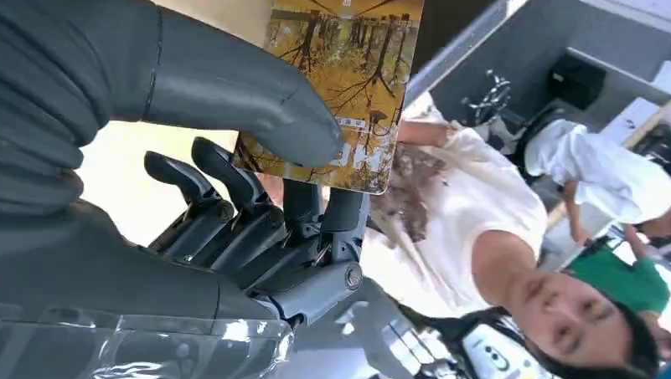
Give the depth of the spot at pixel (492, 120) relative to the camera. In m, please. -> about 2.533 m
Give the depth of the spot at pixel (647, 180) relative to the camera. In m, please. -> about 2.043 m
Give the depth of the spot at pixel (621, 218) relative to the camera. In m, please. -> about 2.156 m
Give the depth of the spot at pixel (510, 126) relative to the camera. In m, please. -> about 2.522 m
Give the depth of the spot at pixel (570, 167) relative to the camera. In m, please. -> about 2.286 m
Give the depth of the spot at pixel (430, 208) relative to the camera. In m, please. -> about 0.843 m
